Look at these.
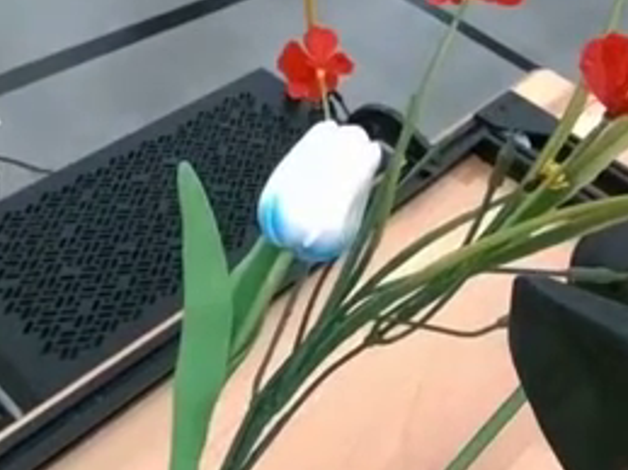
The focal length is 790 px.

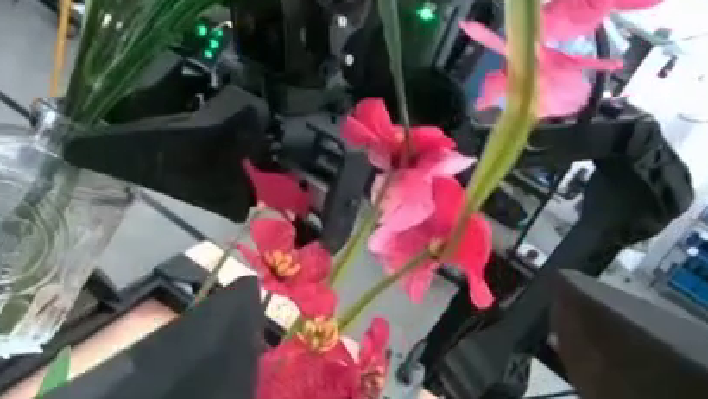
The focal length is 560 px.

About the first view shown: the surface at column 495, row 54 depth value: 7.9 ft
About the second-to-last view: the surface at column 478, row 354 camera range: 1.7 ft
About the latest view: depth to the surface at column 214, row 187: 0.8 ft
